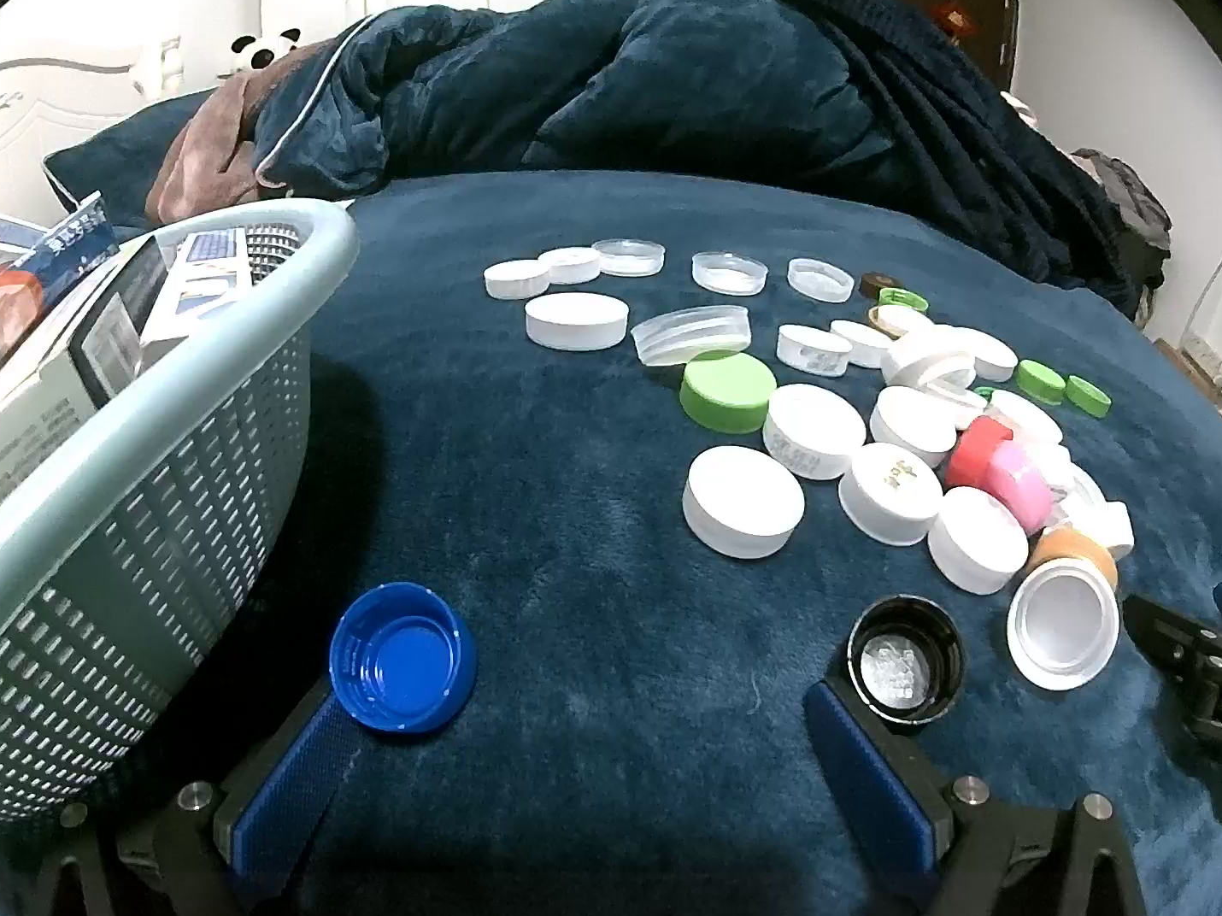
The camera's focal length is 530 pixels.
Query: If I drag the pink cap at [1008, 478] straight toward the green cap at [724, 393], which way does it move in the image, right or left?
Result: left
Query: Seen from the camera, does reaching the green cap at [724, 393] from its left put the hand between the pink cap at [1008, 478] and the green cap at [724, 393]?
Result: no
